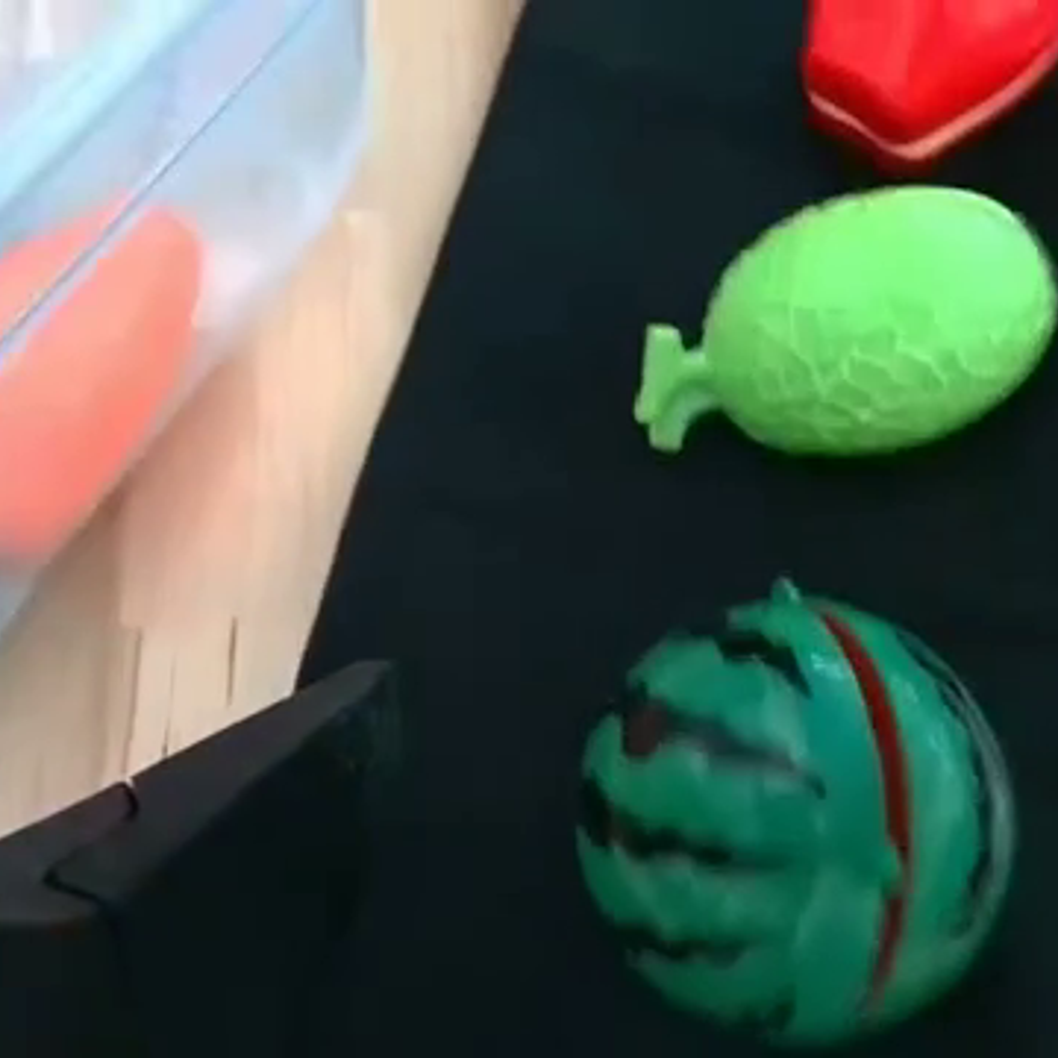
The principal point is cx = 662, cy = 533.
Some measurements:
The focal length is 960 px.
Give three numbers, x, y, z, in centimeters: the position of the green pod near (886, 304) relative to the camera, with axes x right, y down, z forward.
(4.1, -4.1, 16.9)
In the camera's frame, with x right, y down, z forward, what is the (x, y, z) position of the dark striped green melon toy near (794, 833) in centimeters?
(1.8, 3.8, 12.3)
